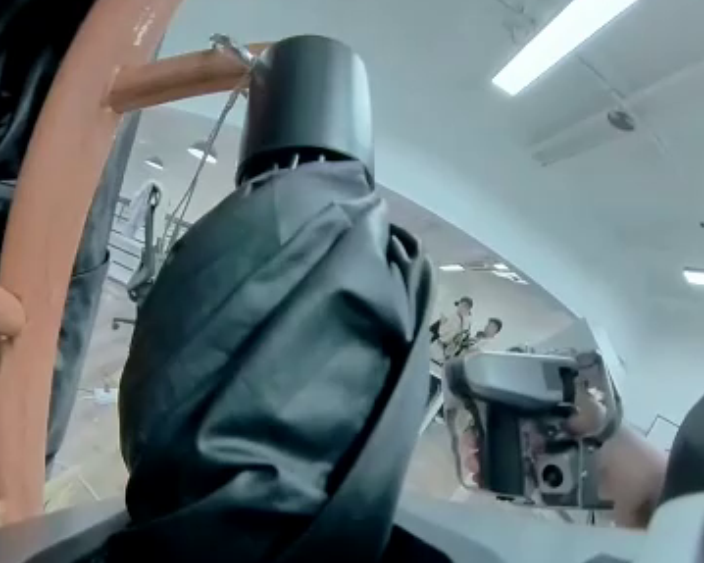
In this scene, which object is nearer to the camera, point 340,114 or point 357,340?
point 357,340

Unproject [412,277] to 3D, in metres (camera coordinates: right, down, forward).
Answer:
(0.017, -0.001, 0.087)

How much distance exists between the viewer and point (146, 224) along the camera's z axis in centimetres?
171.7

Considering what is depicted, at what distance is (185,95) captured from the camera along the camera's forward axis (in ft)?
0.331

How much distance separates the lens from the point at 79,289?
0.386 ft

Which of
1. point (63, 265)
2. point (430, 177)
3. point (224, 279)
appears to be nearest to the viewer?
point (224, 279)

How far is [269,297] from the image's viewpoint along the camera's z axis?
0.069 metres

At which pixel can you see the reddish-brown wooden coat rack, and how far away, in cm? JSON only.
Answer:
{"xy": [63, 201], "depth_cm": 8.1}

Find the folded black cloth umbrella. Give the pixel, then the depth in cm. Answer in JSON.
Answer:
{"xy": [269, 358], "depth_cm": 6.3}

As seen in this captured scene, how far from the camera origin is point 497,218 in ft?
11.434

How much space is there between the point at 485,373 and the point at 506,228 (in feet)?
12.483

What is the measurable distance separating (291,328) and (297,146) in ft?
0.202

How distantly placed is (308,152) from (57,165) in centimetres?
9.3

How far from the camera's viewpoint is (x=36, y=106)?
0.087 m

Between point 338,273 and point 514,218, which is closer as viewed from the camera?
point 338,273

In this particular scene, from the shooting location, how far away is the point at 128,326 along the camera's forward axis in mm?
1920

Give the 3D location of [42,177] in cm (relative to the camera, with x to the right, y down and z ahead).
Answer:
(-10.8, -4.7, 7.1)

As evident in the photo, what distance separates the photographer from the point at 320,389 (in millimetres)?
67
